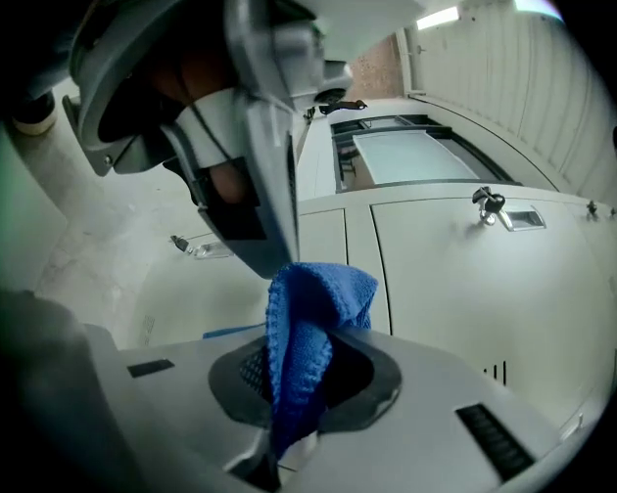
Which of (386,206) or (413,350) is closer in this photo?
(413,350)

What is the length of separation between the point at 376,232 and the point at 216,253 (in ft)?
0.724

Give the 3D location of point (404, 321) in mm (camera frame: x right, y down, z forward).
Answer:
(72, 56, 93)

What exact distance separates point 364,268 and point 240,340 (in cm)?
10.9

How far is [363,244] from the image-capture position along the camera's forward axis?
14.0 cm

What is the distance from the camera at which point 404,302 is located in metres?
0.100

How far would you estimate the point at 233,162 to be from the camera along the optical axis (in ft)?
0.125

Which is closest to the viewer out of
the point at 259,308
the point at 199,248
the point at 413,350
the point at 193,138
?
the point at 193,138

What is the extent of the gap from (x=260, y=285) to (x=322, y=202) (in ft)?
0.420

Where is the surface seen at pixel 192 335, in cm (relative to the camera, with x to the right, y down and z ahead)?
(-14.4, 11.0, 13.9)

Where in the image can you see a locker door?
(476, 289)

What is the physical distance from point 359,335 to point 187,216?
57.5 cm

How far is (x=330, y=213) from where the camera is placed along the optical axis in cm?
17.6

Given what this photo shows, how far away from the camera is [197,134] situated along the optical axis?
0.031 metres

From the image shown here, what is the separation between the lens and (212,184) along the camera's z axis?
46 mm

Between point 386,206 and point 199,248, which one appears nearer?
point 386,206

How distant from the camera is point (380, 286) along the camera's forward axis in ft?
0.372

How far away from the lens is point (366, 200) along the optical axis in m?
0.171

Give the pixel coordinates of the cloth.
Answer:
[307,329]
